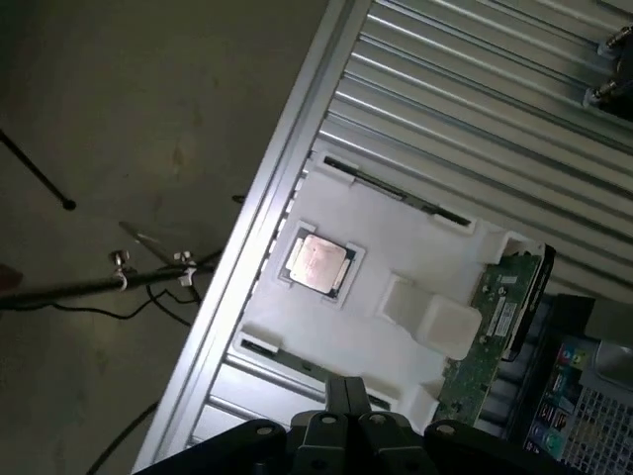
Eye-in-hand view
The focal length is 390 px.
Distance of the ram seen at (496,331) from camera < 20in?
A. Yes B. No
A
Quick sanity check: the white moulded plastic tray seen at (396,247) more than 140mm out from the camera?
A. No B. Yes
B
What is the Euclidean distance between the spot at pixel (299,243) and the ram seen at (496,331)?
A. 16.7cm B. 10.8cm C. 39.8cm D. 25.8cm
A
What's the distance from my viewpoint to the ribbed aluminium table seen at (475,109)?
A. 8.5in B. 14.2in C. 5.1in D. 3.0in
B
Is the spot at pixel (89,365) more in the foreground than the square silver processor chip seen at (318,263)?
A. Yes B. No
B
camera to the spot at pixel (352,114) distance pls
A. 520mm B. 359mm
B
